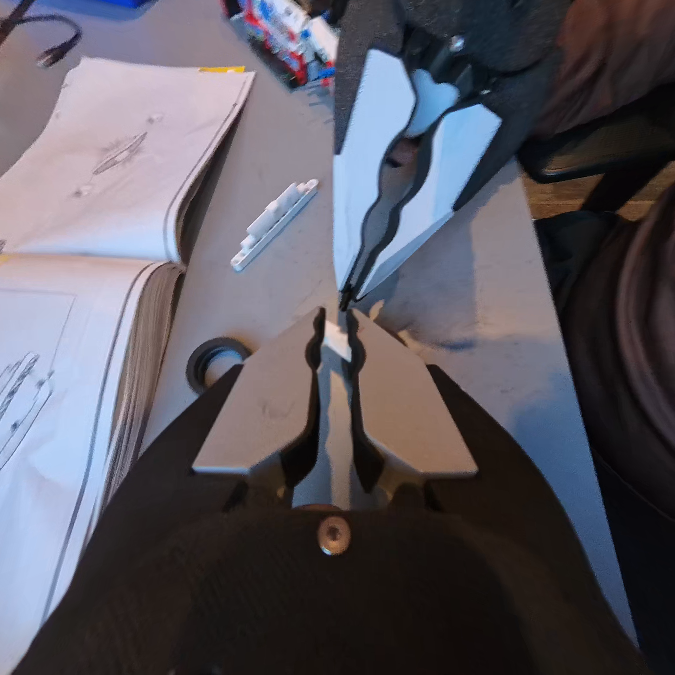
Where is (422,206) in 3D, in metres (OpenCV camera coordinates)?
(0.041, -0.063, 0.135)

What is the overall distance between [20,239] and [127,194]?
0.086 m

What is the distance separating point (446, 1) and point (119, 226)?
235mm

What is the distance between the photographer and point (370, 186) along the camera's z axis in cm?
13.2

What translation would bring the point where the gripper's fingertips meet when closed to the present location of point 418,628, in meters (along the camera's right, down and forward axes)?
(0.012, 0.056, -0.112)

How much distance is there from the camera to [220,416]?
0.077 metres

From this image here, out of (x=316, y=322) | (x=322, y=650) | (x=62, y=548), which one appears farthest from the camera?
(x=62, y=548)

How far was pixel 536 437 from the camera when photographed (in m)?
0.174

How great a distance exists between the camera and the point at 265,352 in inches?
3.95

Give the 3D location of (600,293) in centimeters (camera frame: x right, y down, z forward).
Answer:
(23.8, -4.0, 25.6)

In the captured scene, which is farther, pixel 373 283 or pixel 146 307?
pixel 146 307

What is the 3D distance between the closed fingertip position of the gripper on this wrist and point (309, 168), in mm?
178

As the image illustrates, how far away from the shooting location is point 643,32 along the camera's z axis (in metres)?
0.205

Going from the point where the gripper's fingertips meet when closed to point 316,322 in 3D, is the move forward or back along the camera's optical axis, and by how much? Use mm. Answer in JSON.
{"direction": "back", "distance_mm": 34}

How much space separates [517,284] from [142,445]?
282 millimetres

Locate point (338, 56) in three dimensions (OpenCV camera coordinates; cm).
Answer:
(0.1, -11.7, 11.7)

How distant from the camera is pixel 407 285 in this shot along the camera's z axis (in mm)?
214

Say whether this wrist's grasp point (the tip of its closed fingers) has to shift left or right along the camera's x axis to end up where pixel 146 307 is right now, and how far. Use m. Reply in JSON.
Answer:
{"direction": "left", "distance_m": 0.123}

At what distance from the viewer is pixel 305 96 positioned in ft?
0.966

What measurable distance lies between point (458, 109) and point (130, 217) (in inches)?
9.00

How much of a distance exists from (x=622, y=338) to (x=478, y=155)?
203 mm

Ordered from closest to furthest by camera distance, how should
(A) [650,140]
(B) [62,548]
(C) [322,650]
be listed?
(C) [322,650]
(B) [62,548]
(A) [650,140]

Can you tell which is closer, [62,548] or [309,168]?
[62,548]

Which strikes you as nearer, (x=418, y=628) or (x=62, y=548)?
(x=418, y=628)

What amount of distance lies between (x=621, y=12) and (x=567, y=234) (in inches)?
6.57

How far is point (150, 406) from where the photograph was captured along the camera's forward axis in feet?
0.619

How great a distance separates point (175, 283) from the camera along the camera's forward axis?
222 mm
